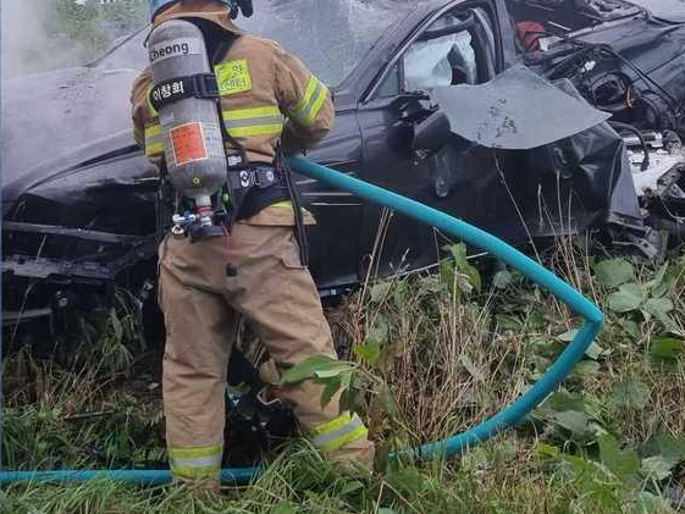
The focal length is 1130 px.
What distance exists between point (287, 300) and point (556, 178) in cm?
218

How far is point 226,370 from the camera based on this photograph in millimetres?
3633

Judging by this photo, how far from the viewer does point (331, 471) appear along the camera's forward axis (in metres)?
3.35

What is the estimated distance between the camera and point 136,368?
4.17 metres

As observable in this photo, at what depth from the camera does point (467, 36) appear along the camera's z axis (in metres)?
5.31

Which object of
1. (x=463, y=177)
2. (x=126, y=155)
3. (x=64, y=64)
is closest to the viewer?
(x=126, y=155)

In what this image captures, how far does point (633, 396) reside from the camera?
3.76 metres

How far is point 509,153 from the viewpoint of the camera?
5.13 m

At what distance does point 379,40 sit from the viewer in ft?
15.9

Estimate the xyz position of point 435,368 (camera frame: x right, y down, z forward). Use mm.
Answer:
(306, 367, 3851)

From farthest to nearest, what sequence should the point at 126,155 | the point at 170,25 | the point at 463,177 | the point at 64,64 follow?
the point at 64,64 → the point at 463,177 → the point at 126,155 → the point at 170,25

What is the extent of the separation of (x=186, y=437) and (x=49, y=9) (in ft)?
21.7

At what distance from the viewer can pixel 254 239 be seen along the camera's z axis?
339 cm

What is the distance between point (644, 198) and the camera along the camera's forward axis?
21.1ft

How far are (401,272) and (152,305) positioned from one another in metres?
1.08

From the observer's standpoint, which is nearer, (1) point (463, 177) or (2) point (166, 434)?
(2) point (166, 434)

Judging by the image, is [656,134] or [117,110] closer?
[117,110]

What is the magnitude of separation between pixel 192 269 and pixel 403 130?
146 cm

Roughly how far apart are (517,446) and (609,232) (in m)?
2.36

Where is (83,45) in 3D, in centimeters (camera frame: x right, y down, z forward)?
(-164, -134, 697)

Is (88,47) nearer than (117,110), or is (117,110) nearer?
(117,110)

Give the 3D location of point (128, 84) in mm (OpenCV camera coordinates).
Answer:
(-911, -734, 4716)

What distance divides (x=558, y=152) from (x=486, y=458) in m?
2.29
